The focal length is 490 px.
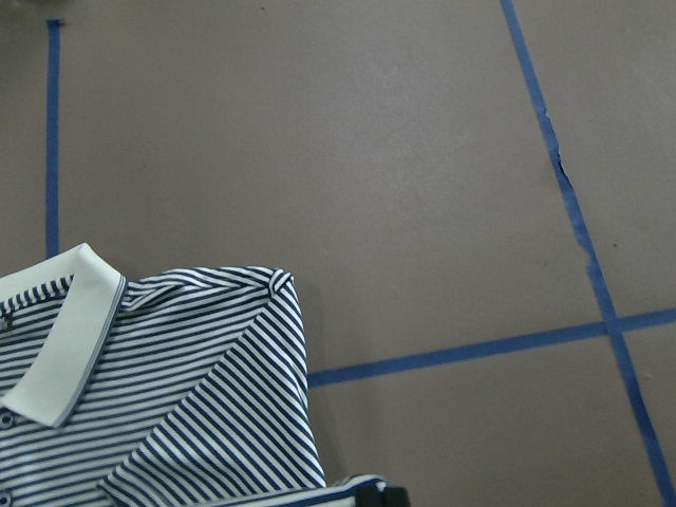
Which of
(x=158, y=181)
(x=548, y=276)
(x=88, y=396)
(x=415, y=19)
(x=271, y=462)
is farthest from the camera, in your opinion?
(x=415, y=19)

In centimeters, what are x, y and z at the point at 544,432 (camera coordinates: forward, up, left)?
(32.8, -12.1, -13.8)

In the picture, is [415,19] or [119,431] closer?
[119,431]

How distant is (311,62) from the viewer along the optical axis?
0.420 m

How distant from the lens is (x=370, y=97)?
0.409 meters

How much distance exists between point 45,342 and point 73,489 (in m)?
0.102

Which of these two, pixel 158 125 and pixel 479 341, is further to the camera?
pixel 158 125

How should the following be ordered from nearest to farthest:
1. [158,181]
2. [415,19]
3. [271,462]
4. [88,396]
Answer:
[271,462] < [88,396] < [158,181] < [415,19]

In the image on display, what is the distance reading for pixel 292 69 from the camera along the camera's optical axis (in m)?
0.419

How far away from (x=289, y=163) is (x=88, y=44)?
216 mm

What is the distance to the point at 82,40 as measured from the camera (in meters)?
0.430

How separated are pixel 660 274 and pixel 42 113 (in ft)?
1.658

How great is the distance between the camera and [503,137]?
0.395 meters

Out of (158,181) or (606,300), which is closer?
(606,300)

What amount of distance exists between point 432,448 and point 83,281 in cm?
27.2

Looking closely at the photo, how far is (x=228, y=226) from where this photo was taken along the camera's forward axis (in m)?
0.377

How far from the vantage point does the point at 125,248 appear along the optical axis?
1.226ft

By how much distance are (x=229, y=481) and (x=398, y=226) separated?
0.695 ft

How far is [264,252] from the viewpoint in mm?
370

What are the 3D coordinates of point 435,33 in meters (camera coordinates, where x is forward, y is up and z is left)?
(0.427, 0.191, -0.084)

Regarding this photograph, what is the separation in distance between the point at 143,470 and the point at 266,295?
138 mm

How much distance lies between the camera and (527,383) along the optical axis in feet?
1.107

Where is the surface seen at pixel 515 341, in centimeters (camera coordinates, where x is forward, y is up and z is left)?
(34.6, -6.4, -12.5)
